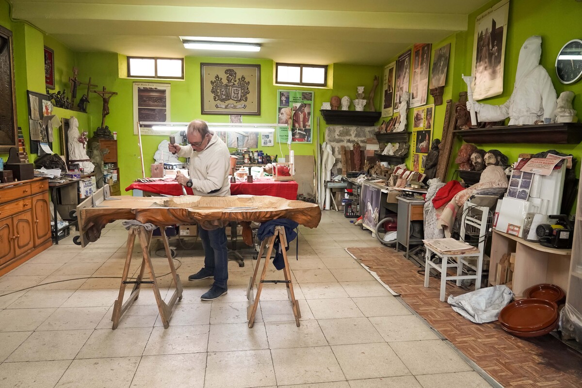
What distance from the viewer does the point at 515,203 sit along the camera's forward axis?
336 centimetres

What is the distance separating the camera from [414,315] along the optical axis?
11.0ft

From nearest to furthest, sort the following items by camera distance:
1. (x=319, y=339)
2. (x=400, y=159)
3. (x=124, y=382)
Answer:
(x=124, y=382) → (x=319, y=339) → (x=400, y=159)

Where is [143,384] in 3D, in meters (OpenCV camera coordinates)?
(-0.91, 1.17, 2.36)

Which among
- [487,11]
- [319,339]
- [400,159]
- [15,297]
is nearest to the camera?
[319,339]

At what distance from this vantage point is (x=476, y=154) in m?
4.34

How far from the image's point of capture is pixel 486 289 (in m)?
3.48

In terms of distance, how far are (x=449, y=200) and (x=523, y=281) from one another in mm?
1208

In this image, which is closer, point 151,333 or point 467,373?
point 467,373

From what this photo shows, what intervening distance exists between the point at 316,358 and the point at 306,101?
623 cm

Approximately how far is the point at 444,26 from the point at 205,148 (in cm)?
350

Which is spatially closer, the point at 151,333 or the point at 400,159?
the point at 151,333

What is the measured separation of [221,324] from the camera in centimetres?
313

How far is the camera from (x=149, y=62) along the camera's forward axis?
25.5 feet

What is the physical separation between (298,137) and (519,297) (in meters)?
5.57

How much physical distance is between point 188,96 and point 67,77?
2.17m

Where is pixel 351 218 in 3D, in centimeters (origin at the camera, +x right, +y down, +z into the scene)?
(118, 48, 747)

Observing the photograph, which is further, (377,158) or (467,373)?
(377,158)

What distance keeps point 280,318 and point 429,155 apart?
3.38 m

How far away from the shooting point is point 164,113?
304 inches

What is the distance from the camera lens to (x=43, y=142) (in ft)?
18.5

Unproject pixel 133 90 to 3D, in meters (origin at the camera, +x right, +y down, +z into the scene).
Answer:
(-3.13, -2.04, 7.60)

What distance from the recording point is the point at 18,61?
514cm
